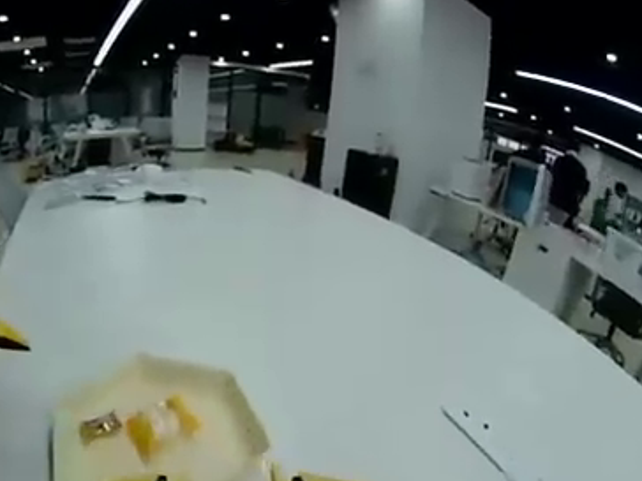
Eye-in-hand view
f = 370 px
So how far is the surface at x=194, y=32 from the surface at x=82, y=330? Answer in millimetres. The vector from the surface at x=194, y=32 to the surface at x=82, y=330 has a length of 6116 millimetres.
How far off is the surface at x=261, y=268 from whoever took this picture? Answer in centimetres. The range from the camera to the surface at x=261, y=268 is 74.6 centimetres.
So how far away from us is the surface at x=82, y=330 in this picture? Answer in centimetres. The surface at x=82, y=330 is at a depth of 44.1 centimetres.
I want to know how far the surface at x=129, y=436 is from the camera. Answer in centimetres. The surface at x=129, y=436 lies at roughly 29.1 centimetres from the camera.
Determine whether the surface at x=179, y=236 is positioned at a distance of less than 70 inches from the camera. yes
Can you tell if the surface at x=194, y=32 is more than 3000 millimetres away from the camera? yes
